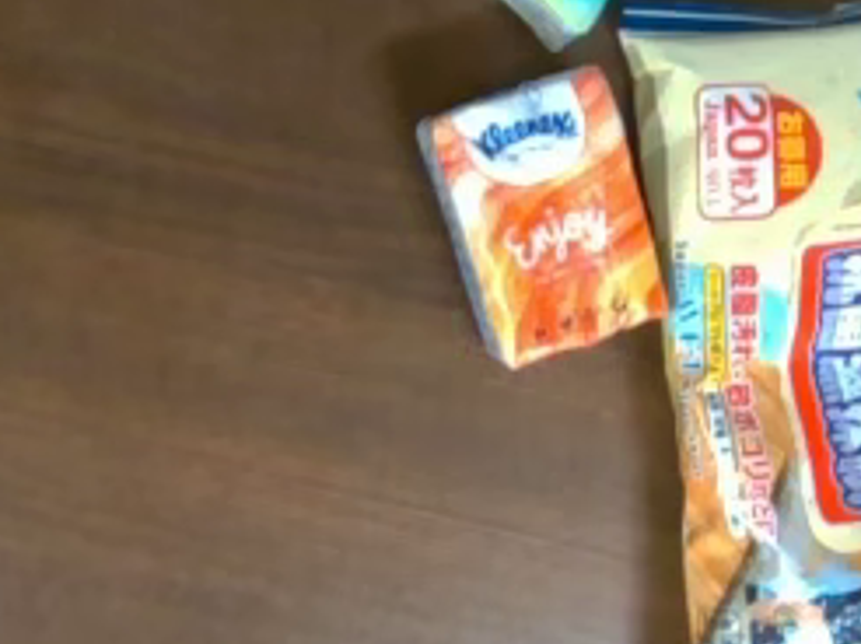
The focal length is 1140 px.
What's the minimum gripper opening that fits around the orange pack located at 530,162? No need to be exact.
5 centimeters.
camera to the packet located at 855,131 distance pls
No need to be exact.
32 centimeters.
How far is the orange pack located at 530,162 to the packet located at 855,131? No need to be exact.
9 centimeters.
